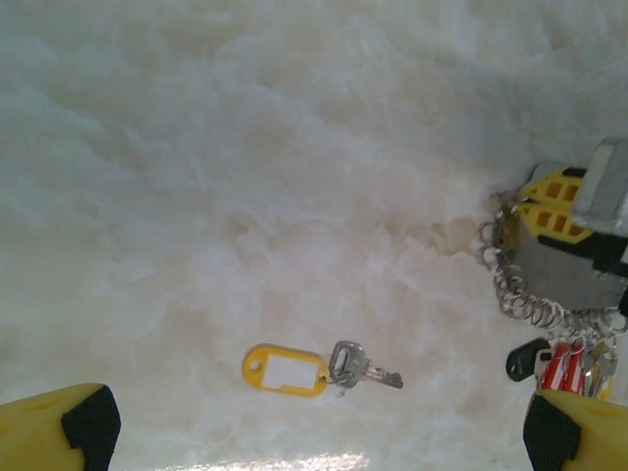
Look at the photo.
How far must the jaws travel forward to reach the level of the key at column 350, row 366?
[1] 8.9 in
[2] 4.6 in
[2] 4.6 in
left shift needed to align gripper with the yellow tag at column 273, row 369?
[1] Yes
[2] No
[1] Yes
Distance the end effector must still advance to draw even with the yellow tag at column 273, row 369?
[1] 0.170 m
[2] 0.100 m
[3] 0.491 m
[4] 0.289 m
[2] 0.100 m
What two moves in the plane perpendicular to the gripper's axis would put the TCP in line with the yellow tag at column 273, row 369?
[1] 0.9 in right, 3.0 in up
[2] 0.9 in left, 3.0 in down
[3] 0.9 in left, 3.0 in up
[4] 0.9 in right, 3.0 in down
[2] 0.9 in left, 3.0 in down
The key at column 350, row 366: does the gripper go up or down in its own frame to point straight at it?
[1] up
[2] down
[2] down
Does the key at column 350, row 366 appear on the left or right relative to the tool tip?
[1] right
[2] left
[1] right
